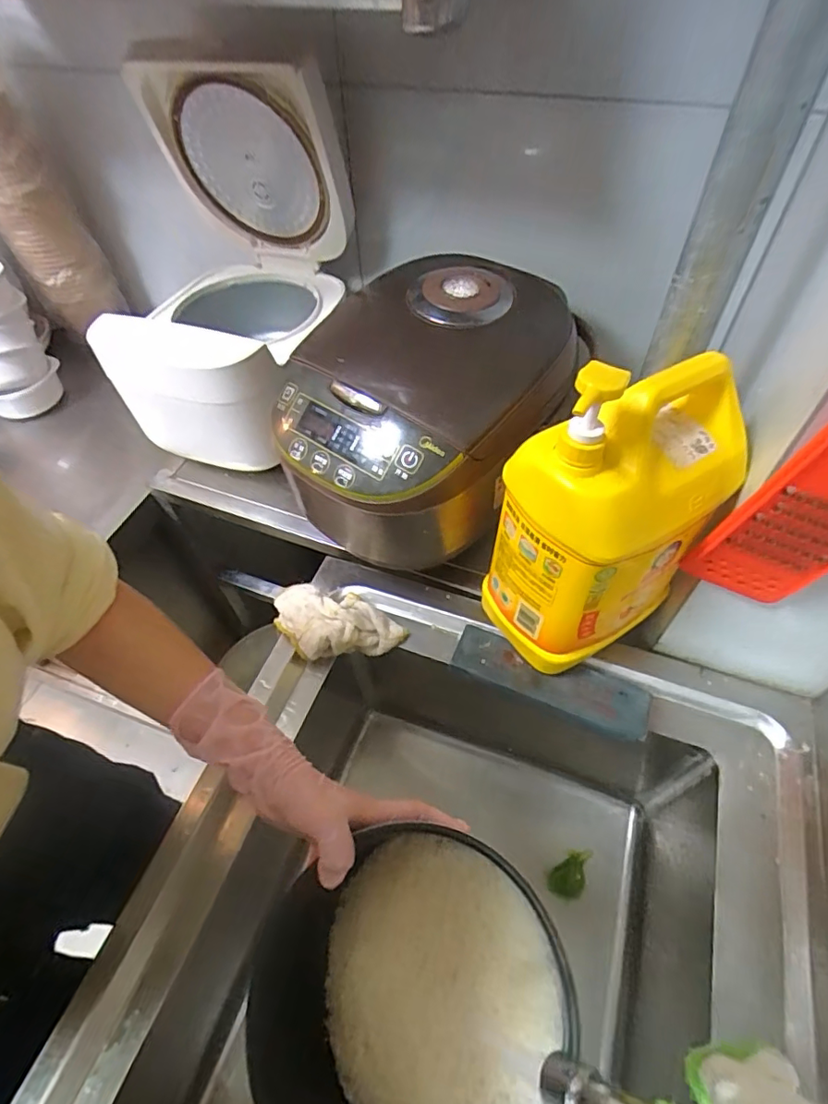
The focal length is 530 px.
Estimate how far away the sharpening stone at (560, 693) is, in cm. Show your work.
Endpoints: (459, 640), (648, 721)
Actual size ≈ 21.4 cm
Size in pixels = √((648 − 459)² + (721 − 640)²) = 206 px
Depth = focal length × actual size / size in pixels = 530 × 21.4 / 206 = 55.1 cm
